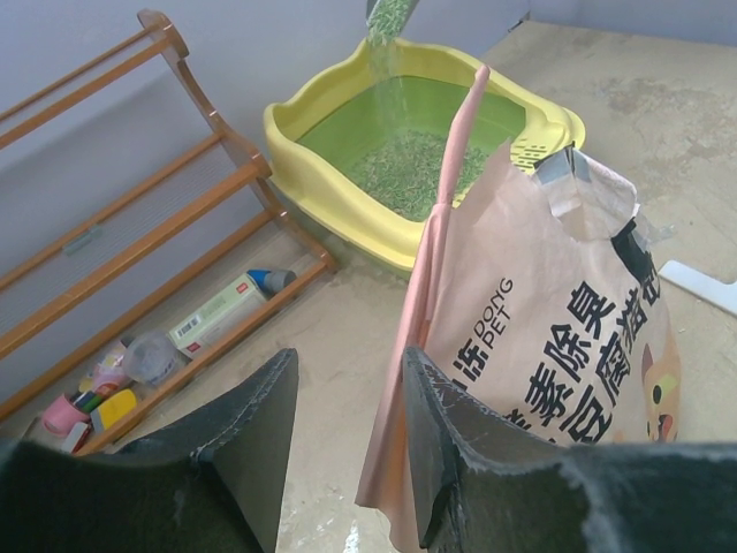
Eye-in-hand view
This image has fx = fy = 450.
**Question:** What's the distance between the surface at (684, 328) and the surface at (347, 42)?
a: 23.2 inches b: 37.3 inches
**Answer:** a

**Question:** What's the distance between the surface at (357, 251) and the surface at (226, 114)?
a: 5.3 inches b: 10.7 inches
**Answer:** b

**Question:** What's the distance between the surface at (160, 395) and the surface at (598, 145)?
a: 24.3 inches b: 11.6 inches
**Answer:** a

